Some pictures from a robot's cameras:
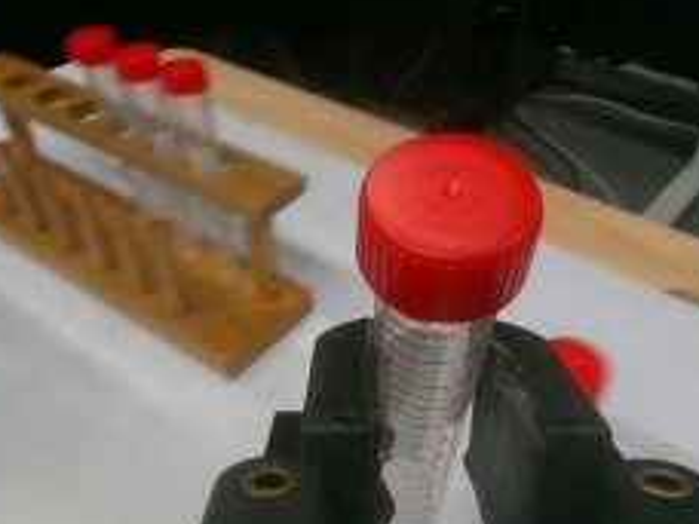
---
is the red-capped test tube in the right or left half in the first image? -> Left.
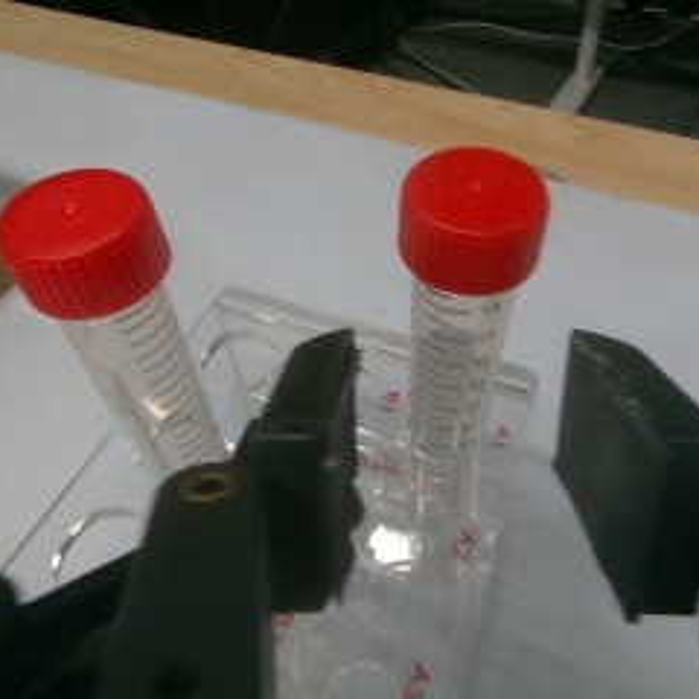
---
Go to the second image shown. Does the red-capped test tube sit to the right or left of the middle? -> Right.
